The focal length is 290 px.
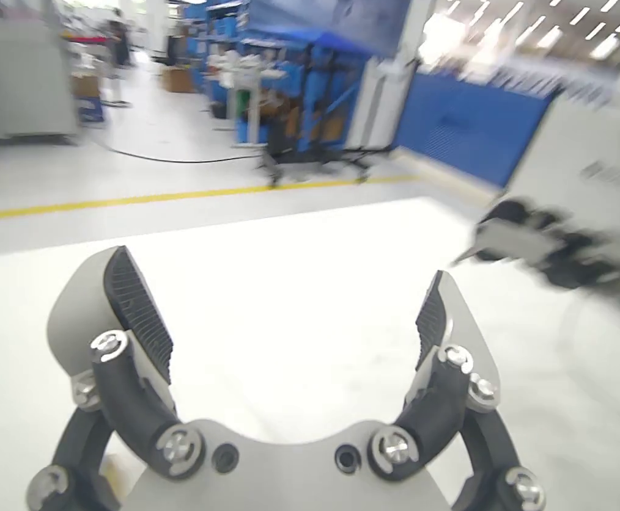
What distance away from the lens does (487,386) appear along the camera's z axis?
0.084m

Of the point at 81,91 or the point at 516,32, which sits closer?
the point at 81,91

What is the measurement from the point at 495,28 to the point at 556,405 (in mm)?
5910

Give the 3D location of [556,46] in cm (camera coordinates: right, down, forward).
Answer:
(366.7, -310.2, 419.2)

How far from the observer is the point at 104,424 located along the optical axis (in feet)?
0.242

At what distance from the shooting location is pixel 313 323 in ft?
1.182

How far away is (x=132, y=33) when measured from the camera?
4.665m

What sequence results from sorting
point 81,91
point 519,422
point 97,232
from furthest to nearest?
point 81,91
point 97,232
point 519,422

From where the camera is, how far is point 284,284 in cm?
40.3

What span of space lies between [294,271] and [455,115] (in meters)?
3.472

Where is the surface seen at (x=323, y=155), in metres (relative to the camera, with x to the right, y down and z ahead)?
(0.132, -0.957, 2.816)

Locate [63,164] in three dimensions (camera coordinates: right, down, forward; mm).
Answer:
(-1871, -694, 2028)

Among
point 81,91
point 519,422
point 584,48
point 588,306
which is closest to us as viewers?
point 519,422

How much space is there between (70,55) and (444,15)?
4.684 metres

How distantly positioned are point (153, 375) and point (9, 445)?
0.246 meters

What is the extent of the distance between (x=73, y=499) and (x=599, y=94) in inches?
133.08

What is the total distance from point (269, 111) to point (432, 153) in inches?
75.96

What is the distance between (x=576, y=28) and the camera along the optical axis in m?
3.957

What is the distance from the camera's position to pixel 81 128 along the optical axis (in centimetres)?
257.9

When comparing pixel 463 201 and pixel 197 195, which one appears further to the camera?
pixel 463 201

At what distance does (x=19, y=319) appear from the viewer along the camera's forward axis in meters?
0.273

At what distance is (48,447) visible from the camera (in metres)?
0.200

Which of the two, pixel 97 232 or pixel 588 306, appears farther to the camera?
pixel 97 232
